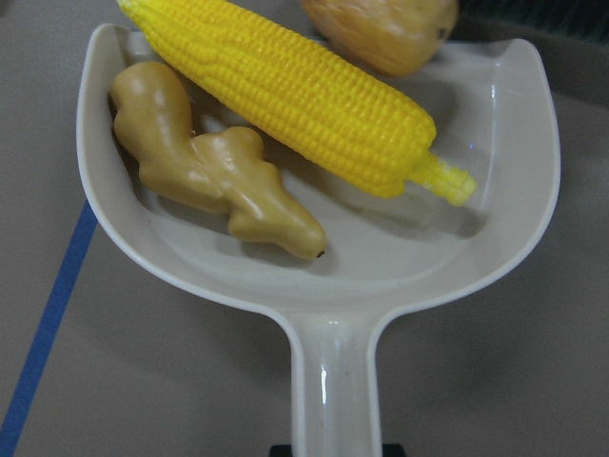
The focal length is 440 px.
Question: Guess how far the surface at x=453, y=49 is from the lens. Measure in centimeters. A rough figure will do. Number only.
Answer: 25

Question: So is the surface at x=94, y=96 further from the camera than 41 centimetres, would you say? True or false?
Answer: False

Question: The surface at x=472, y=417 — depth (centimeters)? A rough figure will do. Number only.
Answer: 22

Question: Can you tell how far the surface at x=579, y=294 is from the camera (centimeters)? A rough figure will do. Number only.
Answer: 24

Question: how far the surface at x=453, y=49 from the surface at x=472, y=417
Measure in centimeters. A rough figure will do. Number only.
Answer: 20

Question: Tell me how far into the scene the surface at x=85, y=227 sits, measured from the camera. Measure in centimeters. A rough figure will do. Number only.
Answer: 23

